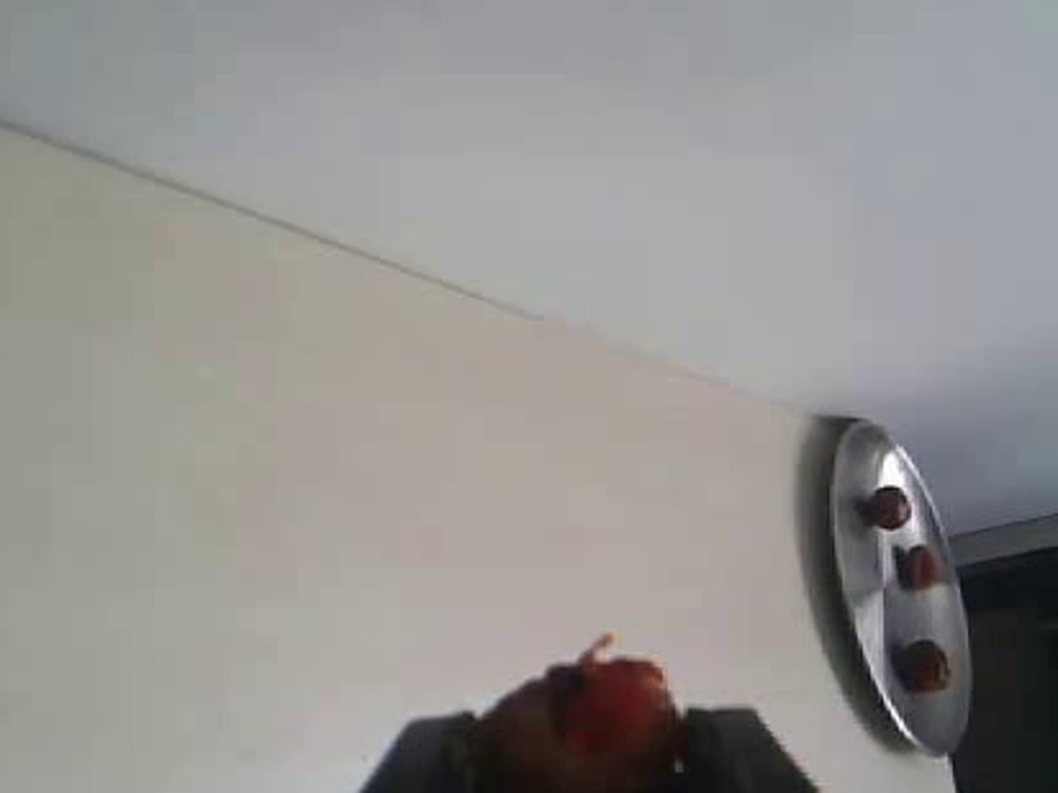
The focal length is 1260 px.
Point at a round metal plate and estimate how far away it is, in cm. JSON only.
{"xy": [892, 614], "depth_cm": 77.0}
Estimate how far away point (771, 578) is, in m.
0.640
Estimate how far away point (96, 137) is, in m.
0.333
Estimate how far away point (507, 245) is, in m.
0.444
